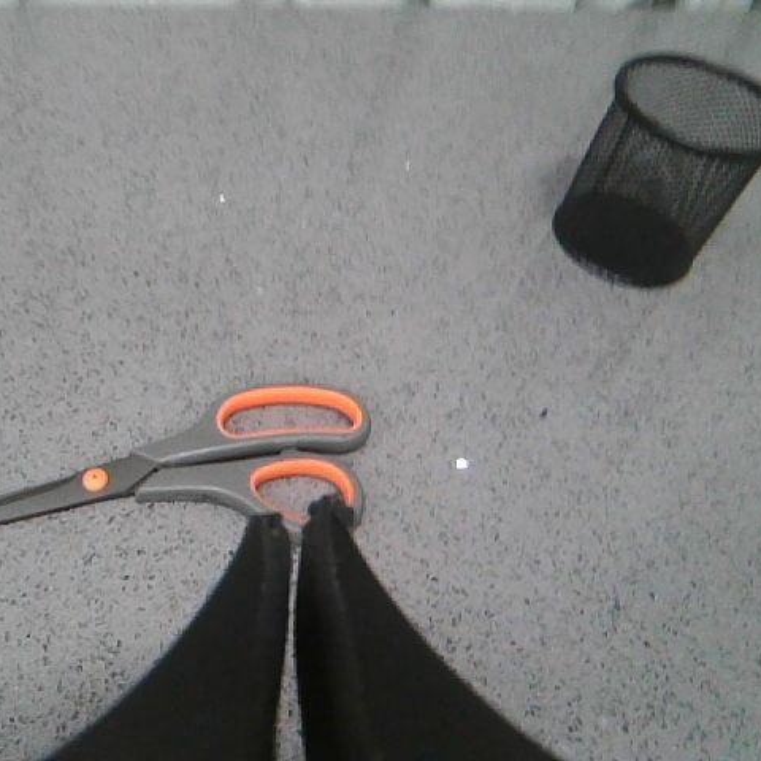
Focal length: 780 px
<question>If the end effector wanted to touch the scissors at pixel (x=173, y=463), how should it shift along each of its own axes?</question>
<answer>5.0 cm left, 8.9 cm down, 19.5 cm forward</answer>
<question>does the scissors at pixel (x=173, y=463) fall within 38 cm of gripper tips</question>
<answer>Yep</answer>
